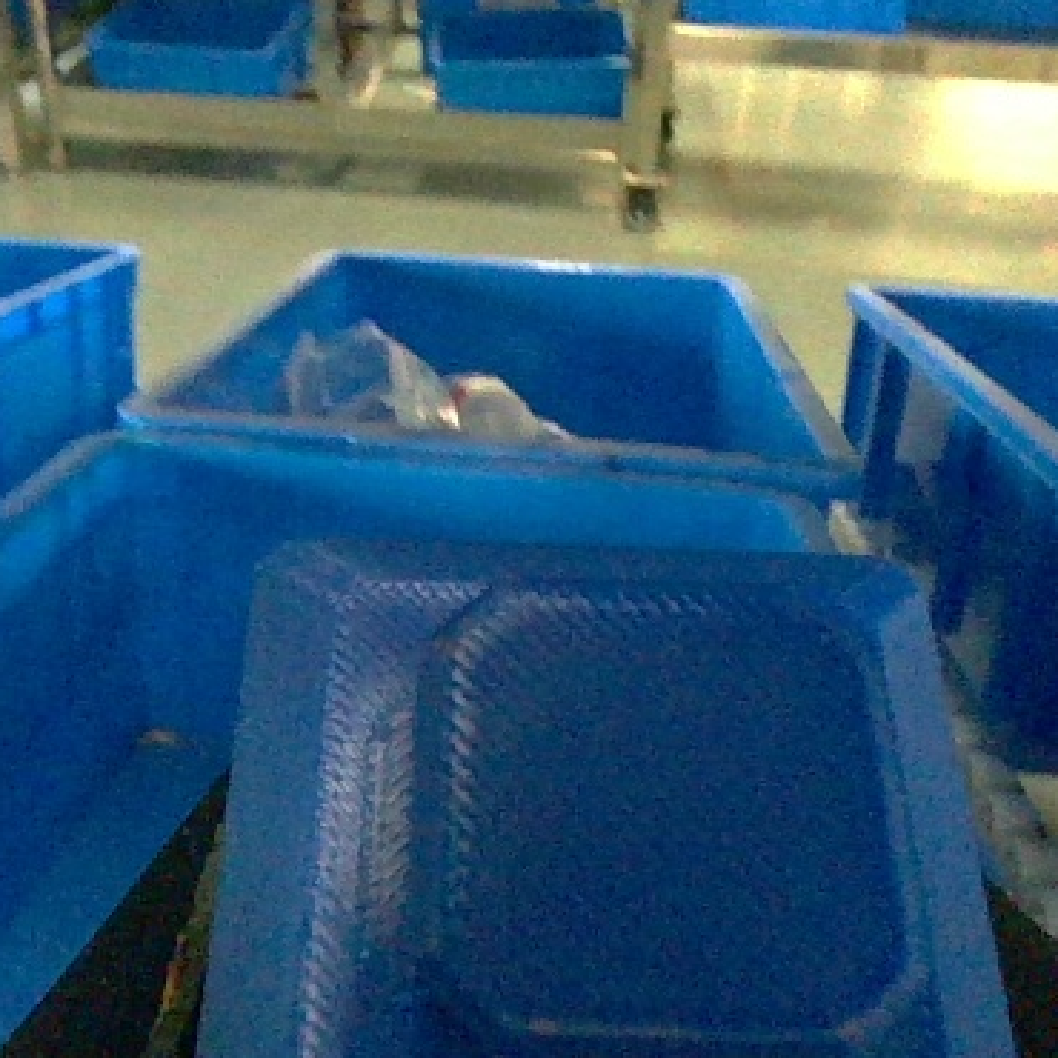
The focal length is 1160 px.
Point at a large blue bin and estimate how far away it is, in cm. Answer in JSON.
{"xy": [601, 907], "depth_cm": 6.2}
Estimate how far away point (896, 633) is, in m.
0.068
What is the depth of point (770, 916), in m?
0.062
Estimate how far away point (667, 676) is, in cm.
6.6
